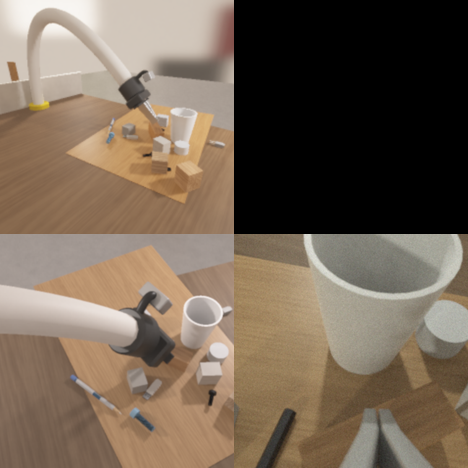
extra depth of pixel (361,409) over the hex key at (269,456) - 0.025 meters
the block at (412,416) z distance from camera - 0.143 meters
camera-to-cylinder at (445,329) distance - 0.188 meters
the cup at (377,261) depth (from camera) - 0.171 meters
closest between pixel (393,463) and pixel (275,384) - Pixel (393,463)
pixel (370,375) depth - 0.193 meters
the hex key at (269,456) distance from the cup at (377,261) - 0.134 meters
